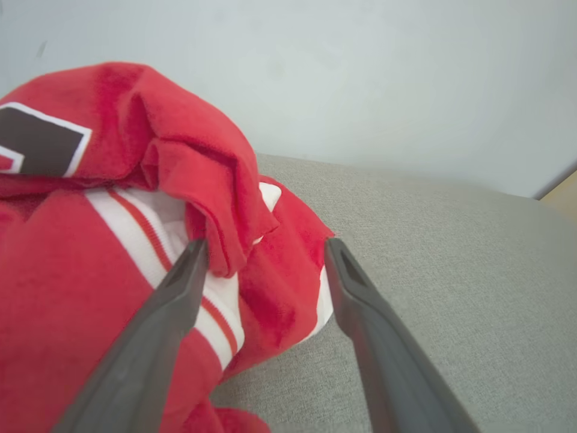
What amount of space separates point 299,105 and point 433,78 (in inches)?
8.12

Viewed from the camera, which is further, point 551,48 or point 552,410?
point 551,48

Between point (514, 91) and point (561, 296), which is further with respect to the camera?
point (514, 91)

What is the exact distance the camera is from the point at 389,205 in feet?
0.943

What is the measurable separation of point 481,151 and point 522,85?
0.132 metres

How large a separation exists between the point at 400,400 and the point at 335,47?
41.6 centimetres

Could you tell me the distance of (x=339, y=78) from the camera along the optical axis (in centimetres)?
41.5

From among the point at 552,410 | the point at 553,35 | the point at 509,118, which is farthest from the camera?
the point at 509,118

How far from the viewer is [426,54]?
16.45 inches

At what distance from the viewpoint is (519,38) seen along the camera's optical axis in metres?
0.430

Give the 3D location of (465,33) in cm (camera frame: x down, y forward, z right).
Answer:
(-24.7, 40.9, 24.0)

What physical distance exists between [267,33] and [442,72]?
0.265 m

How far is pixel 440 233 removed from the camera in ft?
0.944

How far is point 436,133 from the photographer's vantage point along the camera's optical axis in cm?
52.7

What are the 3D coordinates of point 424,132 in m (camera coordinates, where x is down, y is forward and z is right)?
(-0.145, 0.518, 0.234)

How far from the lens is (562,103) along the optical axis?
54.3cm

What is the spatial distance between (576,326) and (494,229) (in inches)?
4.98

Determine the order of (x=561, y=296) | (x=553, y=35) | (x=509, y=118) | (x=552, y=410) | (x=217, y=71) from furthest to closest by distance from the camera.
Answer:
(x=509, y=118), (x=553, y=35), (x=217, y=71), (x=561, y=296), (x=552, y=410)

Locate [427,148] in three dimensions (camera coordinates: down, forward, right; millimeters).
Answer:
(-123, 549, 254)

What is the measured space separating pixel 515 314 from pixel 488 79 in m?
0.395

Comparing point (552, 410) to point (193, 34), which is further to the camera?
point (193, 34)

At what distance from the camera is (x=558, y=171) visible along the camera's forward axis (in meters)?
0.709

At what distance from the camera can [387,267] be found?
0.218m
